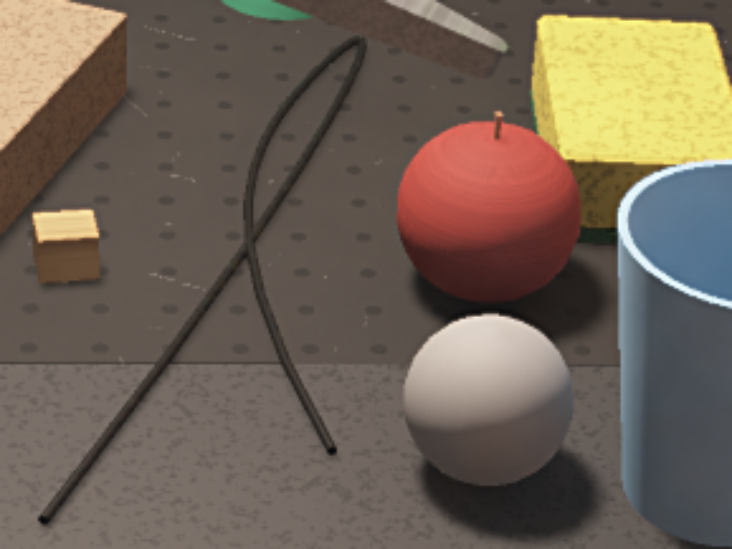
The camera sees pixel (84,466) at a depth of 84.2 cm.
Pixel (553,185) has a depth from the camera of 91.3 cm.
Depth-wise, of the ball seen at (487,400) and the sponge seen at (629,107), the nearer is the ball.
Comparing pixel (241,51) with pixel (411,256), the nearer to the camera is pixel (411,256).
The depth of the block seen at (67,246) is 92.9 cm.
